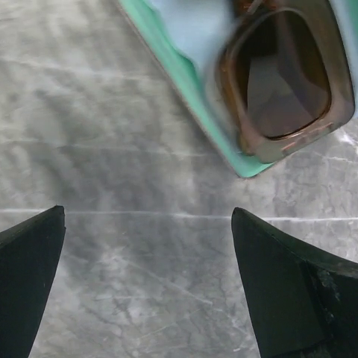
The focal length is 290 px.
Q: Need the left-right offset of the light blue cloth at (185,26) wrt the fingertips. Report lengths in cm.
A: right 1.7cm
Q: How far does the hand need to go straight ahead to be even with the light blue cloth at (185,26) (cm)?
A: 4.4cm
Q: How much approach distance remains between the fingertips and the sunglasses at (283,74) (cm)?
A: 1.8cm
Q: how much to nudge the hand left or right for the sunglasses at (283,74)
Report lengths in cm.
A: right 5.2cm
